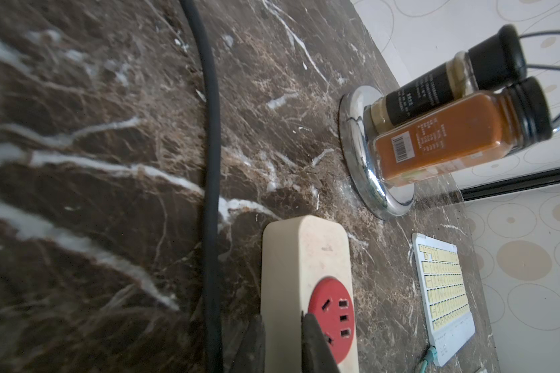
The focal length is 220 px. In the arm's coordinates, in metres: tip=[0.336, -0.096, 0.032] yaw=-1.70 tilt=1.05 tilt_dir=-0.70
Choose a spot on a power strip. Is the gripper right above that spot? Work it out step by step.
Power strip: at (304, 250)
Going straight down, the gripper lands at: (247, 320)
Gap right in the picture ≈ 0.010 m
Gap up in the picture ≈ 0.031 m
Picture right, in the arm's axes = (cos(yaw), sin(yaw)) = (cos(-1.70), sin(-1.70)) = (-0.129, -0.992)
Picture up, in the arm's axes = (-sin(yaw), cos(yaw)) = (0.992, -0.129)
Move = gap right × picture right + gap up × picture up = 0.010 × (-0.129, -0.992) + 0.031 × (0.992, -0.129) = (0.029, -0.014) m
Target = tip + move = (0.336, -0.096) + (0.029, -0.014) = (0.365, -0.110) m
Length of the move = √(0.029² + (-0.014)²) = 0.032 m
Lined up (within 0.02 m)? 0.032 ≥ 0.02, so no
